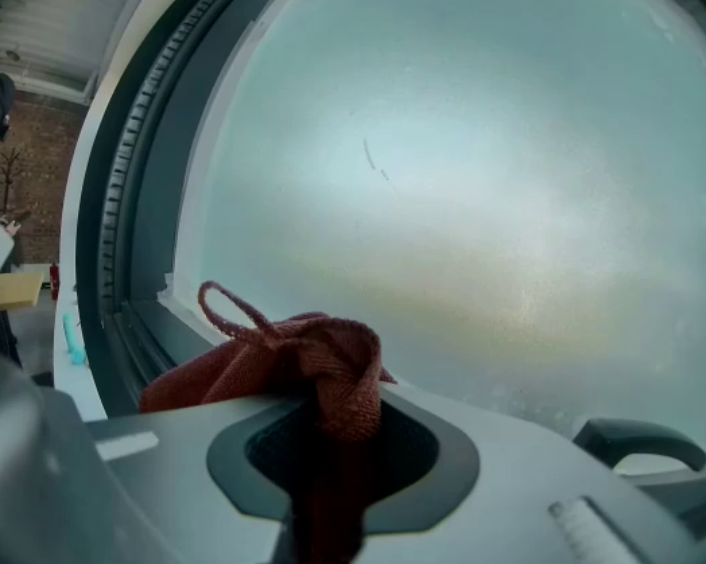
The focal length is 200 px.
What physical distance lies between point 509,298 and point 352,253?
0.09m

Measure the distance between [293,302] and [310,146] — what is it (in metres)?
0.11

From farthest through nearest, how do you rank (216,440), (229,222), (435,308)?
(229,222) → (435,308) → (216,440)

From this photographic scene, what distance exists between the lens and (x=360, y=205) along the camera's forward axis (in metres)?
0.11

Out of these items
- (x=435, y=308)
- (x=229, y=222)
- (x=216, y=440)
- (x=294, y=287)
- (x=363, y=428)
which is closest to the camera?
(x=216, y=440)

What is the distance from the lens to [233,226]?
0.15 meters

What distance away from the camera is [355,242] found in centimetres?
11.4

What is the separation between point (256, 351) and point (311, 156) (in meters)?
0.12

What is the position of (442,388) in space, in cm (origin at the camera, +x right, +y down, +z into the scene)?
(4.9, 5.8, 9.9)

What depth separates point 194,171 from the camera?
178 millimetres

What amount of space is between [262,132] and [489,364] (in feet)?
0.74

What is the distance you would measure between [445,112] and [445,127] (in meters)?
0.01

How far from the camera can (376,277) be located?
0.11 metres

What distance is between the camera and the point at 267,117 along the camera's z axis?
5.38 inches

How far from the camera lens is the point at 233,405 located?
6.5 cm

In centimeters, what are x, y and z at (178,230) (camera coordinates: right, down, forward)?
(-20.6, -6.1, 19.3)

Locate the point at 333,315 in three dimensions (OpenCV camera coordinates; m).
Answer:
(-0.012, 0.020, 0.121)

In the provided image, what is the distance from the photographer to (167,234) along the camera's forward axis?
0.18 metres

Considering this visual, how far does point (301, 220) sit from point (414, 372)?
0.376 feet

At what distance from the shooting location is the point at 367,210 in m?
0.11

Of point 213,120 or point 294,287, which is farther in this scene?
point 213,120

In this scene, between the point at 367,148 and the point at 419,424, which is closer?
the point at 419,424

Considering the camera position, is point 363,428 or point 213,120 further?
point 213,120
